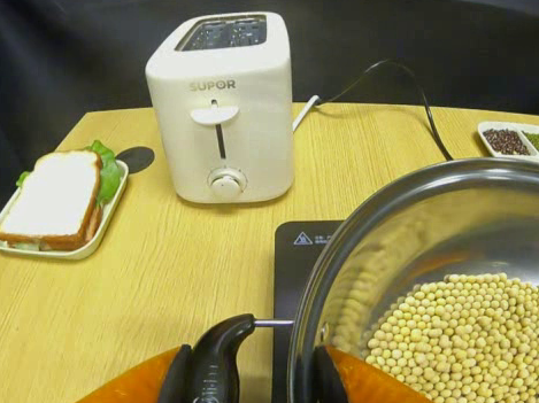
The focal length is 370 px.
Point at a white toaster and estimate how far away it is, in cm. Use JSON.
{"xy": [218, 78], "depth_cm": 25.2}
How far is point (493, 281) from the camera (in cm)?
19.8
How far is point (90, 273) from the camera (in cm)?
28.9
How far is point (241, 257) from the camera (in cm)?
30.0
